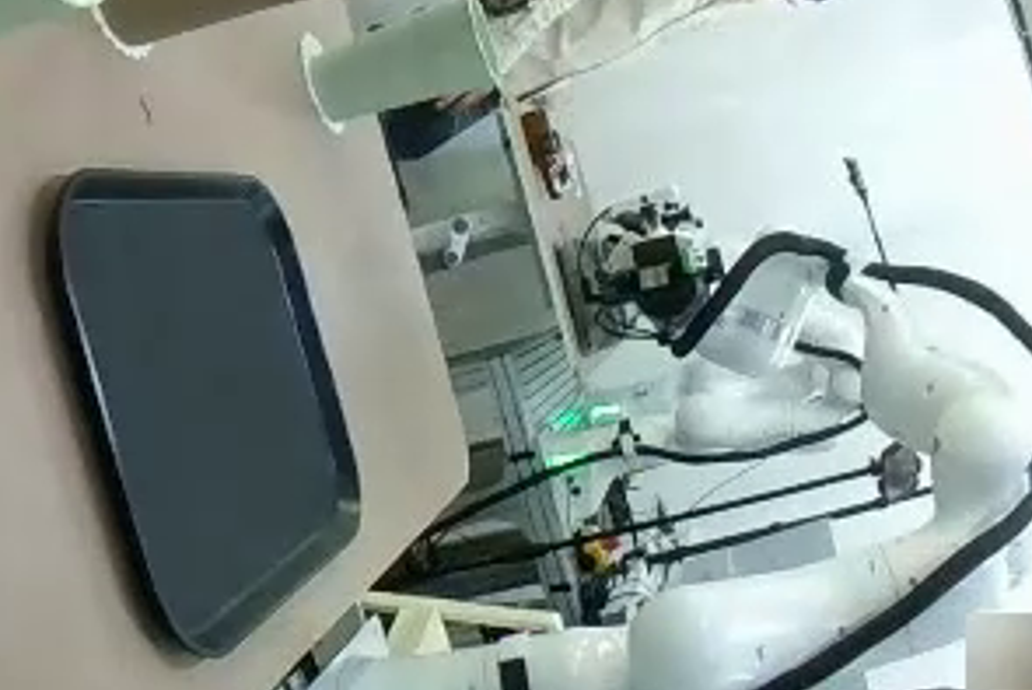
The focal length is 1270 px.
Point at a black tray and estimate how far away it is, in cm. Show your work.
Position in the image: (208, 383)
Edge pixels: (148, 176), (272, 610)
Size in the image = sqrt((272 - 148)^2 + (610 - 176)^2) = 451 px
Real size ≈ 27.2 cm
Depth = focal length * real size / size in the image = 1270 * 27.2 / 451 = 76.6 cm
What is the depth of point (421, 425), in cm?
122.8
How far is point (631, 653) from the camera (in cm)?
108.2
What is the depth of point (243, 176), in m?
0.88
